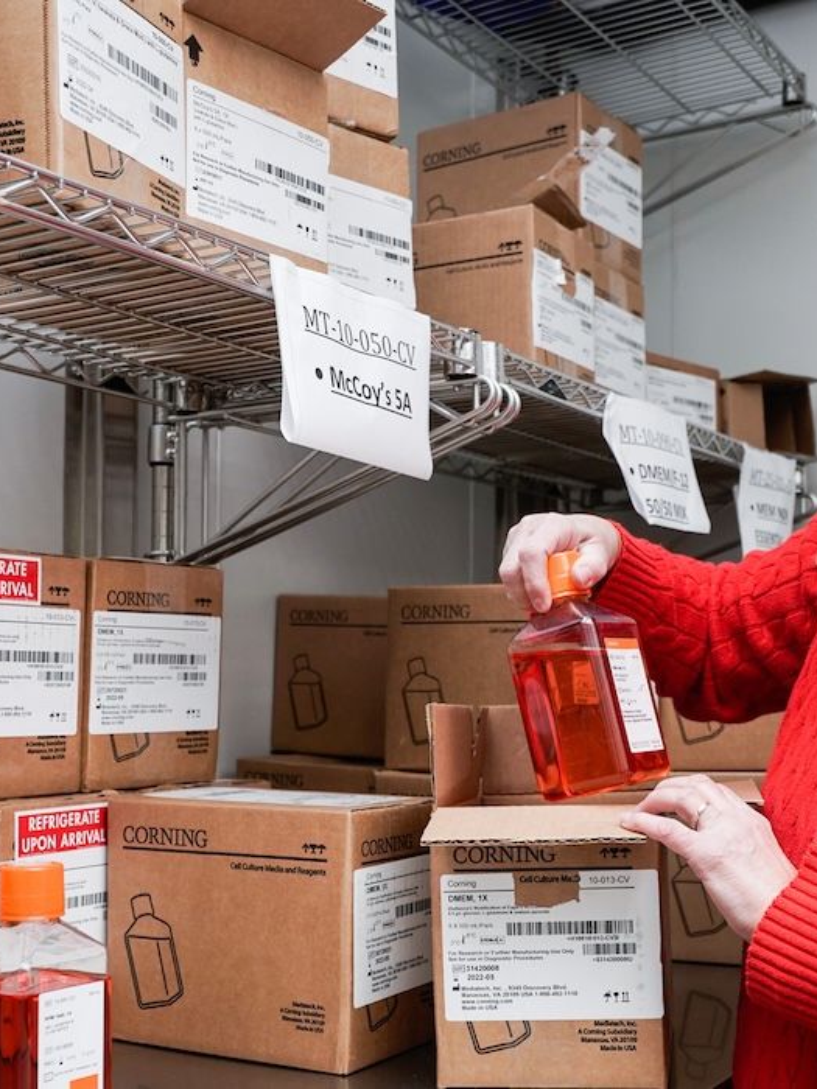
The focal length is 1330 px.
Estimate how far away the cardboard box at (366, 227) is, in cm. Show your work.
Endpoints: (372, 138), (372, 293)
Actual span ≈ 15.9 cm
Apparent span = 293 - 138 = 155 px
Depth = focal length * actual span / apparent span = 1330 * 15.9 / 155 = 136.4 cm
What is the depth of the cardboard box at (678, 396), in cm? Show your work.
Endpoints: (648, 352), (719, 430)
Actual span ≈ 17.1 cm
Apparent span = sqrt((719 - 648)^2 + (430 - 352)^2) = 105 px
Depth = focal length * actual span / apparent span = 1330 * 17.1 / 105 = 216.6 cm
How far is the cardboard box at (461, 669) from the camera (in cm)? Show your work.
Endpoints: (426, 585), (426, 772)
Actual span ≈ 21.5 cm
Apparent span = 772 - 585 = 187 px
Depth = focal length * actual span / apparent span = 1330 * 21.5 / 187 = 152.9 cm
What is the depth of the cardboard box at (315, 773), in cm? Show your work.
Endpoints: (235, 768), (375, 777)
Actual span ≈ 17.2 cm
Apparent span = sqrt((375 - 235)^2 + (777 - 768)^2) = 140 px
Depth = focal length * actual span / apparent span = 1330 * 17.2 / 140 = 163.4 cm
